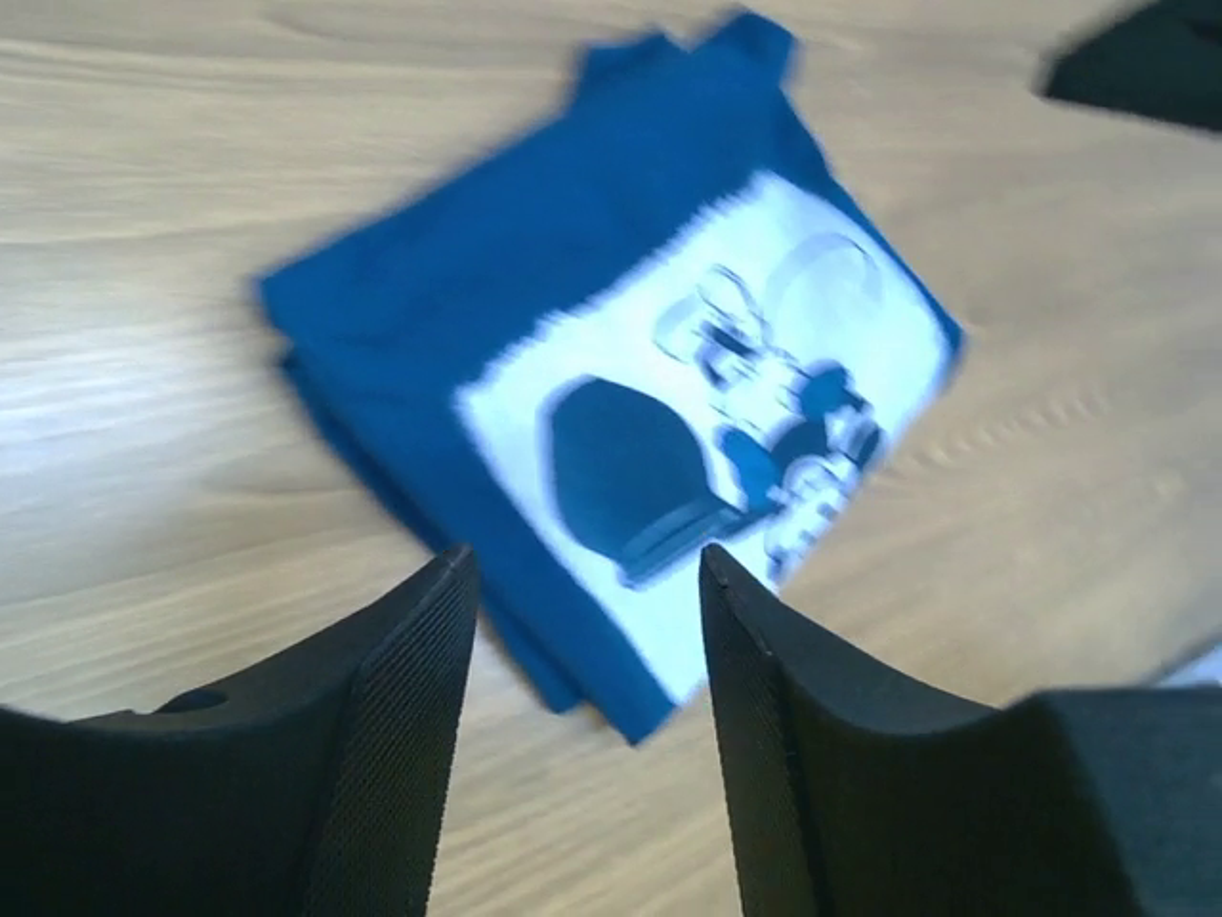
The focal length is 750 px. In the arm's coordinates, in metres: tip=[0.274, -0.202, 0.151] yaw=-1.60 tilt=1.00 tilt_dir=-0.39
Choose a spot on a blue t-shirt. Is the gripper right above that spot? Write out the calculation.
Blue t-shirt: at (634, 344)
Where the gripper would land: (420, 533)
Offset right in the image ≈ 0.069 m
Offset up in the image ≈ 0.068 m
Image right, in the arm's axes = (cos(yaw), sin(yaw)) = (cos(-1.60), sin(-1.60)) = (-0.029, -1.000)
Image up, in the arm's axes = (-sin(yaw), cos(yaw)) = (1.000, -0.029)
Move = offset right × image right + offset up × image up = 0.069 × (-0.029, -1.000) + 0.068 × (1.000, -0.029) = (0.066, -0.071) m
New position = tip + move = (0.274, -0.202) + (0.066, -0.071) = (0.340, -0.273) m
Length of the move = √(0.066² + (-0.071)²) = 0.097 m
Lined up (within 0.02 m)? 0.097 ≥ 0.02, so no
